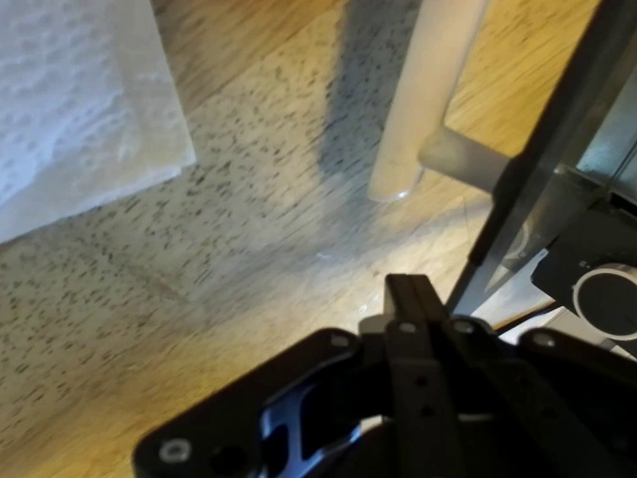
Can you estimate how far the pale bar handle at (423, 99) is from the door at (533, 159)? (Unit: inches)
It comes to 1.2 inches.
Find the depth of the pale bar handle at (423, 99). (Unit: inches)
Roughly 4.8 inches.
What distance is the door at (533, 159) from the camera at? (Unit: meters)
It's 0.111 meters away.
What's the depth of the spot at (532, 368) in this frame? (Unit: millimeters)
It's 101 millimeters away.
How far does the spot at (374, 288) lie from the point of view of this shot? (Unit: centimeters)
Close to 25.2 centimeters.
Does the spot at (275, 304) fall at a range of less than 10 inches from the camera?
yes
